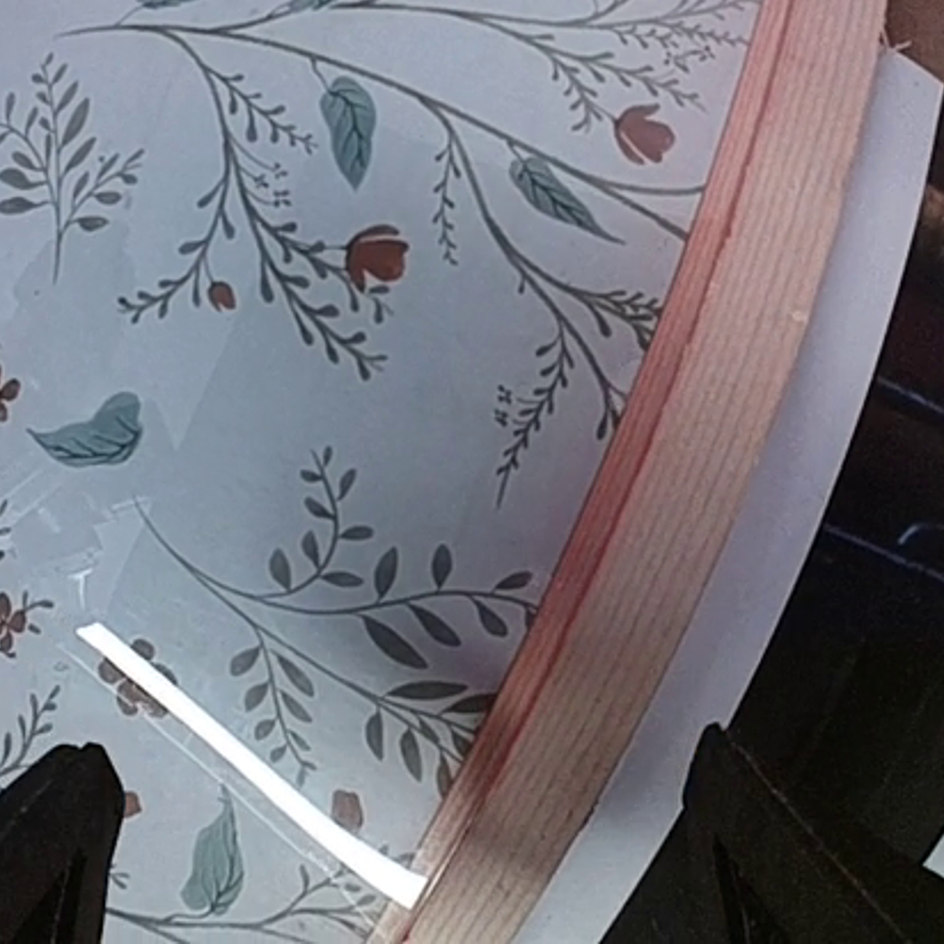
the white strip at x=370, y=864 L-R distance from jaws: 0.4 centimeters to the left.
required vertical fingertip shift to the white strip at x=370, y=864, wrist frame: 4.7 centimeters down.
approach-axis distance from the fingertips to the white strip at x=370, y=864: 1.5 centimeters.
